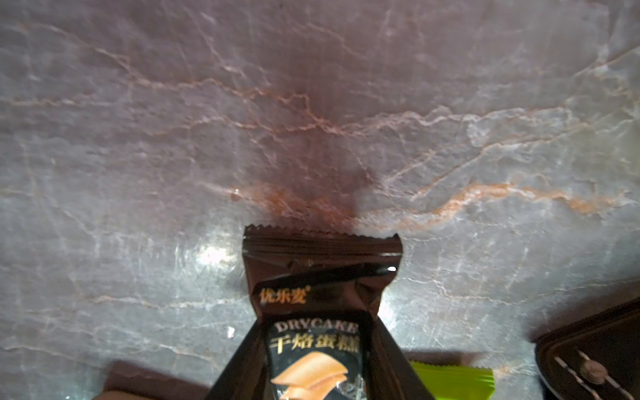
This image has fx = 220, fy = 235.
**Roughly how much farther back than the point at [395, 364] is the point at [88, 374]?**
about 3.9 centimeters

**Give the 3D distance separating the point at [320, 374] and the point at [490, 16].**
about 13.0 centimeters

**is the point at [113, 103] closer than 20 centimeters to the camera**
yes

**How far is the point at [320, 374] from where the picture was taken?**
about 8.4 centimeters

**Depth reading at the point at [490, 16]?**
about 7.4 centimeters

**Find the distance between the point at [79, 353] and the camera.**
about 10.2 centimeters

